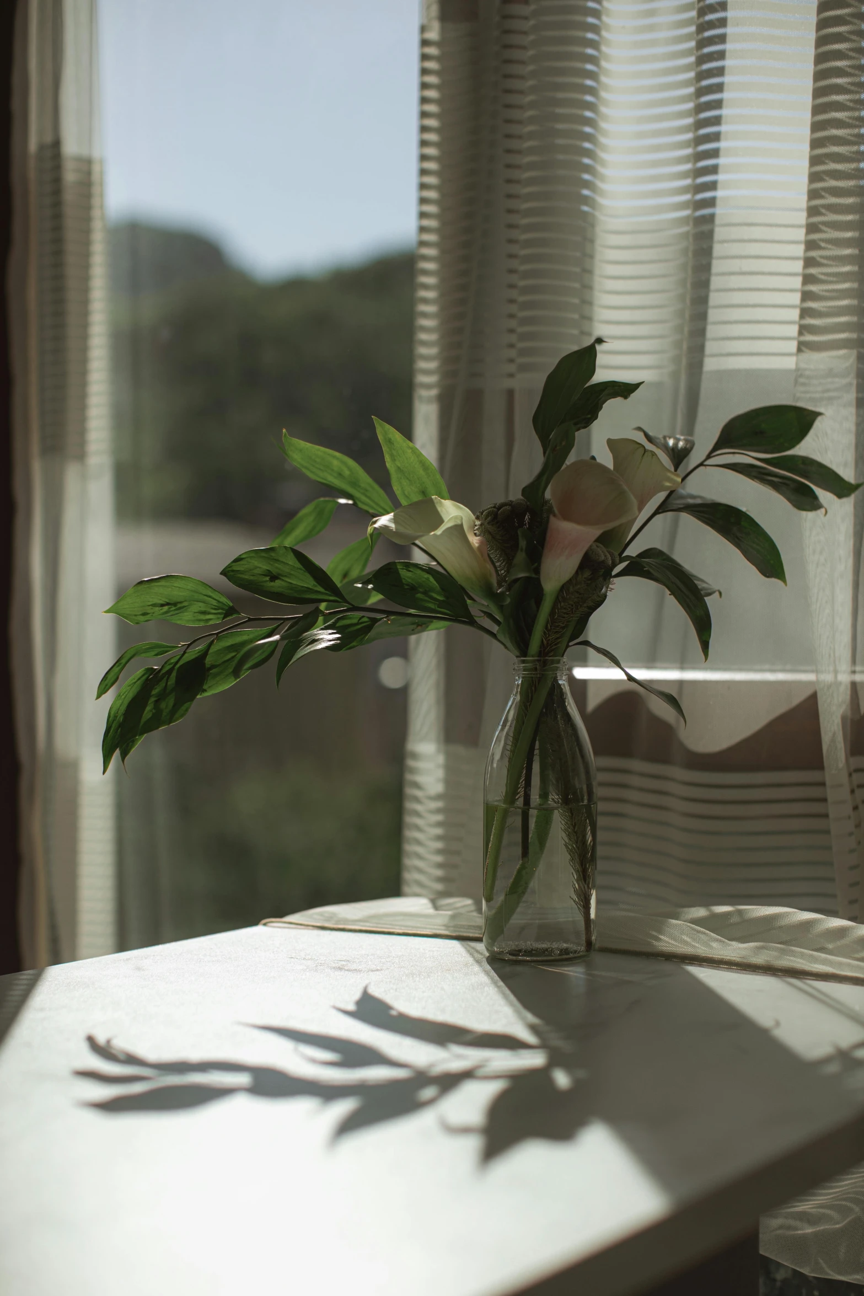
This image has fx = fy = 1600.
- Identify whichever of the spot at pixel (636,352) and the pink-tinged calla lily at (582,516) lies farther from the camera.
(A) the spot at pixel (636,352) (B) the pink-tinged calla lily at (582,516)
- A
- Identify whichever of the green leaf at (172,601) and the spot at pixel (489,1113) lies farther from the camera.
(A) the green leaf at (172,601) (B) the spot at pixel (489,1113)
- A
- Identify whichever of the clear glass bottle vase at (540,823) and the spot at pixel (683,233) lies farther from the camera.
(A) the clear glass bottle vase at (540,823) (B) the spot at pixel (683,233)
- B
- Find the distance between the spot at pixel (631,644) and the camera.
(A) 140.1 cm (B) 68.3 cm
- A
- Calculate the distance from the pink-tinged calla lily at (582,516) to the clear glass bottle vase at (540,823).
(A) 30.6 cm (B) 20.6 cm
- B
